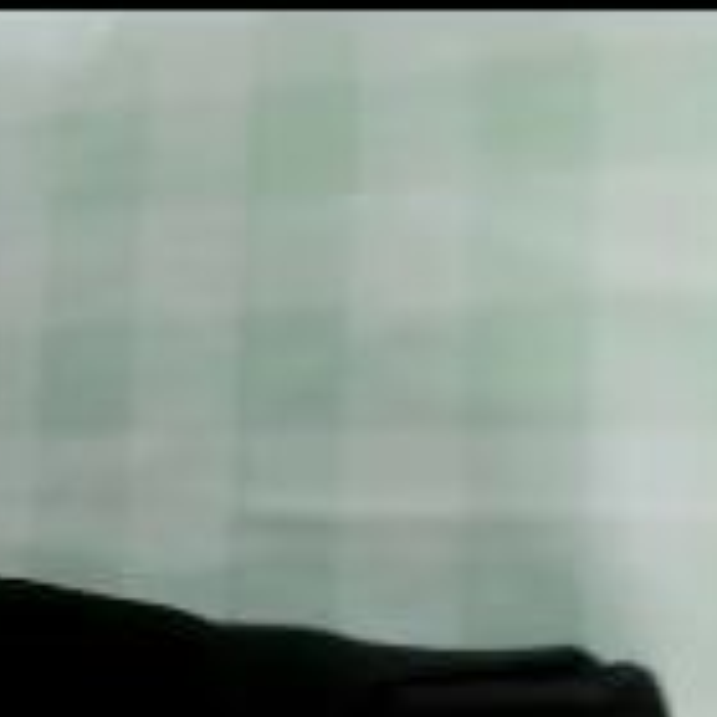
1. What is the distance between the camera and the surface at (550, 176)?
388 millimeters
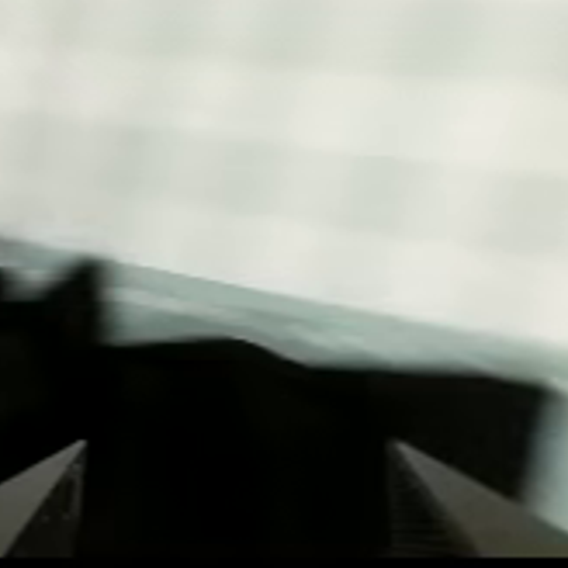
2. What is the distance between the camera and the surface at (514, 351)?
378 millimeters
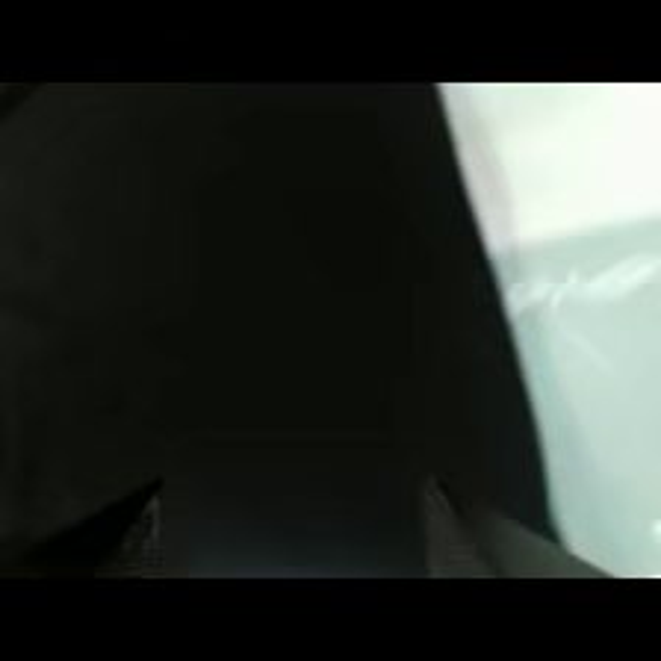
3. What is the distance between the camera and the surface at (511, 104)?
238 millimeters
